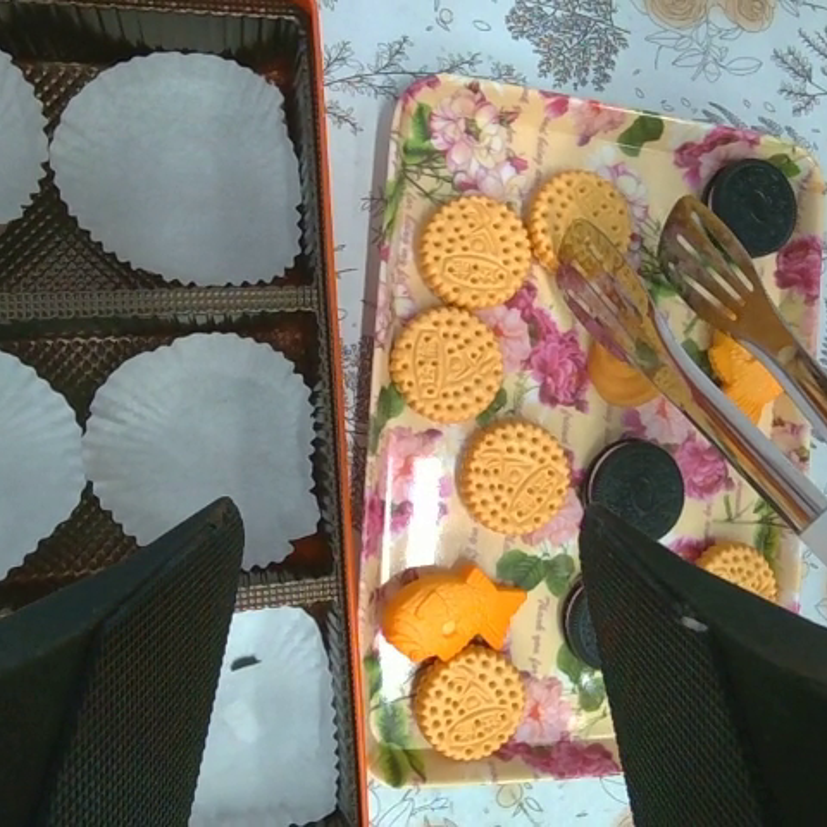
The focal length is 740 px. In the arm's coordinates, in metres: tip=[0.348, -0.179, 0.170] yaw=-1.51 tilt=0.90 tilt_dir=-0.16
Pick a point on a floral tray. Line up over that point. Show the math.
Floral tray: pixel (483, 136)
Going straight down, the gripper lands at: (326, 472)
Offset right in the picture ~ 0.074 m
Offset up in the picture ~ 0.143 m
Picture right, in the arm's axes = (cos(yaw), sin(yaw)) = (cos(-1.51), sin(-1.51)) = (0.061, -0.998)
Picture up, in the arm's axes = (-sin(yaw), cos(yaw)) = (0.998, 0.061)
Move = offset right * picture right + offset up * picture up = 0.074 * (0.061, -0.998) + 0.143 * (0.998, 0.061) = (0.147, -0.065) m
New position = tip + move = (0.348, -0.179) + (0.147, -0.065) = (0.495, -0.244) m
Length of the move = sqrt(0.147**2 + (-0.065)**2) = 0.161 m
Lined up to begin with (within 0.02 m)? 0.161 >= 0.02, so no
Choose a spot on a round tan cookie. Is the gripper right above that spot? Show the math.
Round tan cookie: pixel (467, 688)
Going straight down, the gripper lands at: (326, 472)
Offset right in the picture ~ 0.065 m
Offset up in the picture ~ -0.094 m
Picture right, in the arm's axes = (cos(yaw), sin(yaw)) = (cos(-1.51), sin(-1.51)) = (0.061, -0.998)
Picture up, in the arm's axes = (-sin(yaw), cos(yaw)) = (0.998, 0.061)
Move = offset right * picture right + offset up * picture up = 0.065 * (0.061, -0.998) + (-0.094) * (0.998, 0.061) = (-0.090, -0.071) m
New position = tip + move = (0.348, -0.179) + (-0.090, -0.071) = (0.258, -0.250) m
Length of the move = sqrt((-0.090)**2 + (-0.071)**2) = 0.115 m
Lined up (within 0.02 m)? 0.115 >= 0.02, so no
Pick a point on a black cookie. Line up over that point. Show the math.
Black cookie: pixel (746, 190)
Going straight down, the gripper lands at: (326, 472)
Offset right in the picture ~ 0.199 m
Offset up in the picture ~ 0.127 m
Picture right, in the arm's axes = (cos(yaw), sin(yaw)) = (cos(-1.51), sin(-1.51)) = (0.061, -0.998)
Picture up, in the arm's axes = (-sin(yaw), cos(yaw)) = (0.998, 0.061)
Move = offset right * picture right + offset up * picture up = 0.199 * (0.061, -0.998) + 0.127 * (0.998, 0.061) = (0.139, -0.191) m
New position = tip + move = (0.348, -0.179) + (0.139, -0.191) = (0.487, -0.370) m
Length of the move = sqrt(0.139**2 + (-0.191)**2) = 0.236 m
Lined up to begin with (within 0.02 m)? 0.236 >= 0.02, so no
